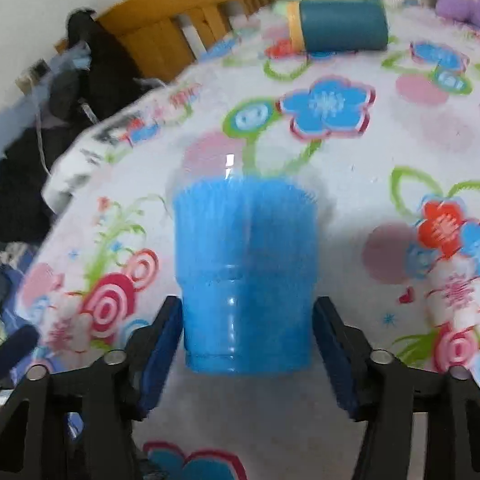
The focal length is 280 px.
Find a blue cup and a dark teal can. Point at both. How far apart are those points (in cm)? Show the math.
Blue cup: at (244, 279), depth ≈ 9.3 cm
Dark teal can: at (340, 29), depth ≈ 22.8 cm
Difference across the image ≈ 25.1 cm
Depth difference = 22.8 - 9.3 = 13.5 cm
Total distance = √(difference across the image² + depth difference²) = √(25.1² + 13.5²) = 28.5 cm
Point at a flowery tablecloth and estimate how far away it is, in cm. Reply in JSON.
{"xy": [336, 414], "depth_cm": 10.5}
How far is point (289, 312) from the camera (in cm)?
9.4
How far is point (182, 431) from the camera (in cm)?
11.9
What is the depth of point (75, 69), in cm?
62.0
